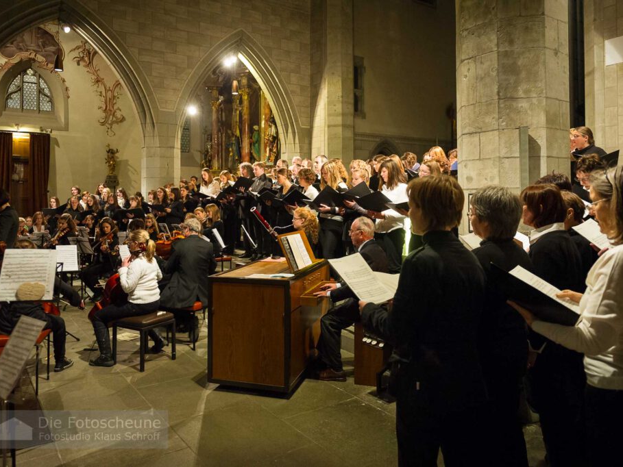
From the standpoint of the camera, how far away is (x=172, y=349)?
458 cm

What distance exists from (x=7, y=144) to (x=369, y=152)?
10.9 m

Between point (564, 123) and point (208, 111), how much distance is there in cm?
1592

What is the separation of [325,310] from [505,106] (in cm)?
264

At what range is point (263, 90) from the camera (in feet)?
45.0

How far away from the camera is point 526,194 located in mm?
2552

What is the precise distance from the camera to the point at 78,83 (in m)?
16.1

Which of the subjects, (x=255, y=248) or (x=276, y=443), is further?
(x=255, y=248)

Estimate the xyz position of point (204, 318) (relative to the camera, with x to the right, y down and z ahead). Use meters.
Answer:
(-1.27, 1.01, 5.87)

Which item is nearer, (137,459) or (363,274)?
(363,274)

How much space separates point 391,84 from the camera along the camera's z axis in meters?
14.4

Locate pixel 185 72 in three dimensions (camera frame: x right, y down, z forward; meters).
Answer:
(-3.11, -3.97, 12.20)

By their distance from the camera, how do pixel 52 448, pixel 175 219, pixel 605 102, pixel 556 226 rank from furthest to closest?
pixel 175 219 > pixel 605 102 > pixel 52 448 > pixel 556 226

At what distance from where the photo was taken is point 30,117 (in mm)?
15487

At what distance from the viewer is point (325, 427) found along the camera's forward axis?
10.3 ft

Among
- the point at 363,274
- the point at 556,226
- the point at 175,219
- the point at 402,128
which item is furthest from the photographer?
the point at 402,128

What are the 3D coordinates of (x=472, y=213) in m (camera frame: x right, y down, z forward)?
(0.74, -0.09, 2.27)

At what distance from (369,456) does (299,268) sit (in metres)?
1.46

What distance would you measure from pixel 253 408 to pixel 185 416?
0.46 meters

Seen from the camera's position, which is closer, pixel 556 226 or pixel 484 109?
pixel 556 226

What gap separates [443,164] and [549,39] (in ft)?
5.64

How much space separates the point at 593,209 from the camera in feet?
6.27

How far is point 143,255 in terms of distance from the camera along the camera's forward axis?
4.59m
